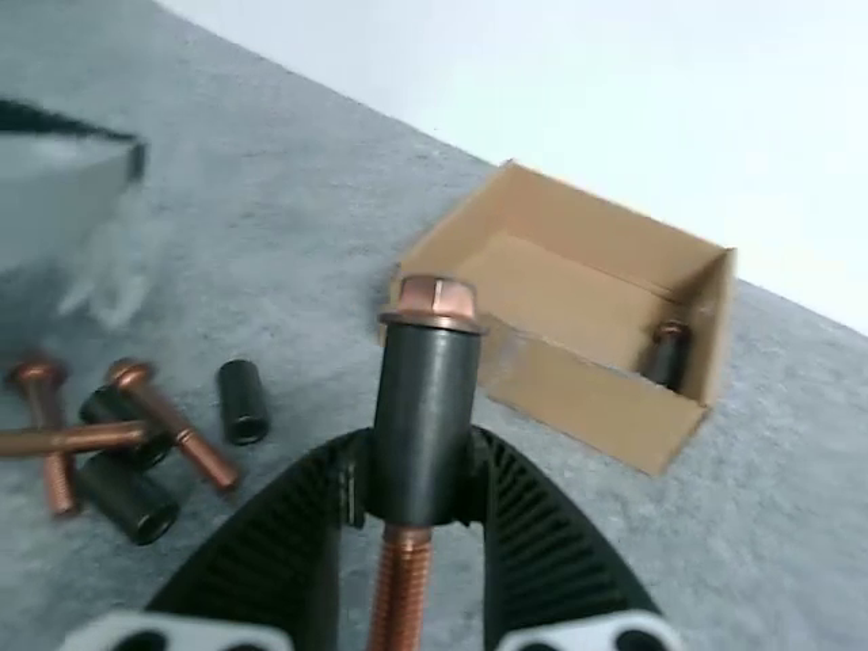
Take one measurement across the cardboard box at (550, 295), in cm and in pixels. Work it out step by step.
True span: about 14.8 cm
Opposite edges: (426, 236), (719, 375)
Span in the image = sqrt((719 - 426)^2 + (375 - 236)^2) = 324 px
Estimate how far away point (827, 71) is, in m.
0.357
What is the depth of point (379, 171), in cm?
45.0
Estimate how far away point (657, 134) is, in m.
0.423
